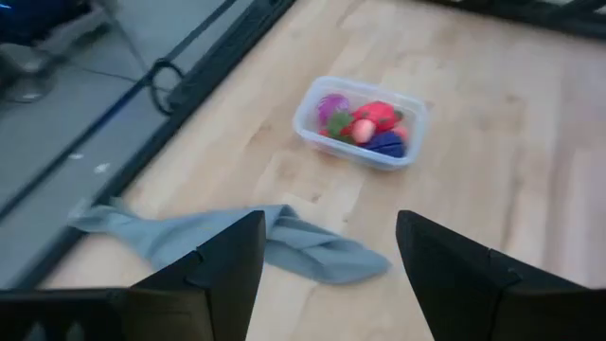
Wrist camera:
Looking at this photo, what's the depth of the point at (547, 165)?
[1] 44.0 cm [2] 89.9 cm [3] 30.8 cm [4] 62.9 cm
1

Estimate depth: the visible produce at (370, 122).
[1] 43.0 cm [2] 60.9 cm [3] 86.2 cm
1

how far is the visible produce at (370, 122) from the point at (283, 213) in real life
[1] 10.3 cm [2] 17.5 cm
2

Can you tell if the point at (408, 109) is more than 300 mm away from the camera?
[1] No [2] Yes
2

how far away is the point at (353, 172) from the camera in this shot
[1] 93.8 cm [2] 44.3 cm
2

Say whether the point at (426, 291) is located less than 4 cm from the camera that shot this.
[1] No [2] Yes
1

